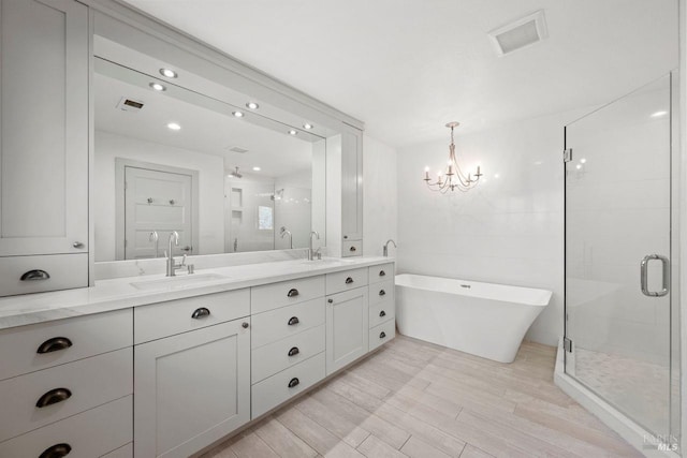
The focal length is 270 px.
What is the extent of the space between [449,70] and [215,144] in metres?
1.94

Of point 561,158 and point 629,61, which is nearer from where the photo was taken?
point 629,61

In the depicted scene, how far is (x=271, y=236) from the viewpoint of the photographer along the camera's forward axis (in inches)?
100

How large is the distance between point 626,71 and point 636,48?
0.33 metres

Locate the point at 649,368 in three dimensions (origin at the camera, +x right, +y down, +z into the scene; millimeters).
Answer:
(2047, 932, 1786)

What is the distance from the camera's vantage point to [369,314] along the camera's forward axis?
2562 millimetres

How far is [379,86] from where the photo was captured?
230 cm

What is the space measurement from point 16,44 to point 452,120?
3.27 m

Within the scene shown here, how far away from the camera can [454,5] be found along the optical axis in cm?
146

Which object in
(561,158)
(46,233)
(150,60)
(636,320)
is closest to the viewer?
(46,233)

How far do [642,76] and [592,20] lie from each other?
1.06 metres

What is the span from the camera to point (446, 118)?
296 cm

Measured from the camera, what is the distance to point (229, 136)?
2.25m

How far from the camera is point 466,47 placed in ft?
5.91

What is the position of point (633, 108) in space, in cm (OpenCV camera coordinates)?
(202, -83, 186)

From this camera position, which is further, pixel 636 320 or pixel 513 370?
pixel 513 370

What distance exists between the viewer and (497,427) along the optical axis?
5.54ft

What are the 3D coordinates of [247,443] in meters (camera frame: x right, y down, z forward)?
(-0.56, 1.25, 1.56)

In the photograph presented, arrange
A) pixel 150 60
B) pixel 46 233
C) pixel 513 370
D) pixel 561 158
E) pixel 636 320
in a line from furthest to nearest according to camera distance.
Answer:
pixel 561 158, pixel 513 370, pixel 636 320, pixel 150 60, pixel 46 233

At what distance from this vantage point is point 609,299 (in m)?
2.05

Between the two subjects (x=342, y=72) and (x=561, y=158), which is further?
(x=561, y=158)

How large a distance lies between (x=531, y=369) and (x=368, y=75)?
2.90 metres

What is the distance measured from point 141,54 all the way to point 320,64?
1.11 m
